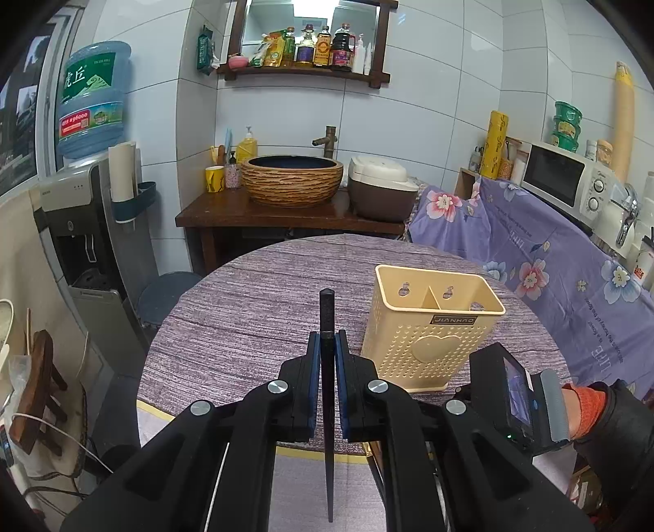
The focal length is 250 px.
Say which is nearer to the lens: the cream utensil holder at (429, 327) or the table at (245, 307).
cream utensil holder
Say which is nearer to the lens: the black chopstick at (327, 327) or the surface at (497, 300).
black chopstick at (327, 327)
Say which is nearer to the lens: the surface at (289, 464) or the basin counter at (286, 213).
surface at (289, 464)
Say which is nearer to the lens: the surface at (268, 172) or the surface at (446, 167).
surface at (268, 172)
